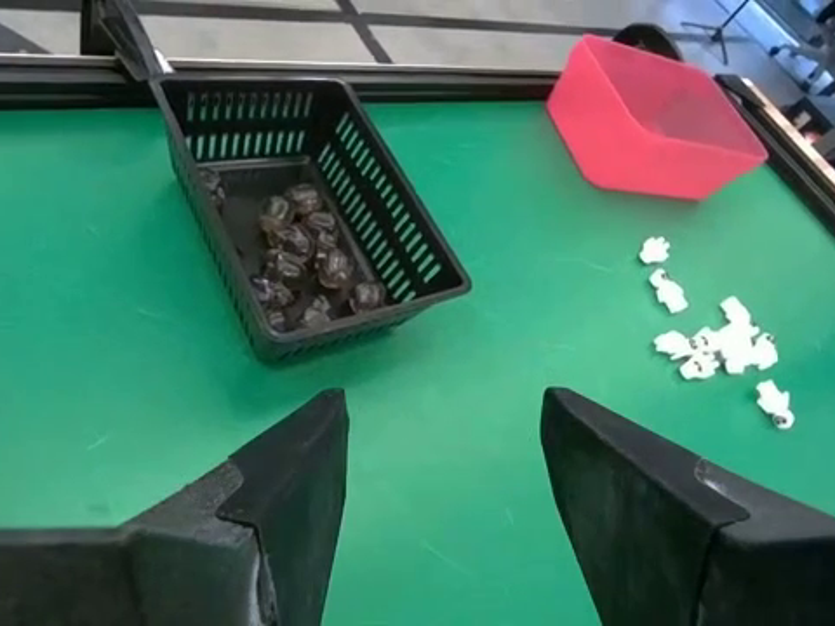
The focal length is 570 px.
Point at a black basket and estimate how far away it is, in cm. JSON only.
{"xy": [280, 133], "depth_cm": 31.6}
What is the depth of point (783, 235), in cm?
57.0
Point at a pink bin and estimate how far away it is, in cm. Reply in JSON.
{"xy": [660, 139], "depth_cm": 42.7}
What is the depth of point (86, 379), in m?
0.234
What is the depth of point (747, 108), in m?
0.707
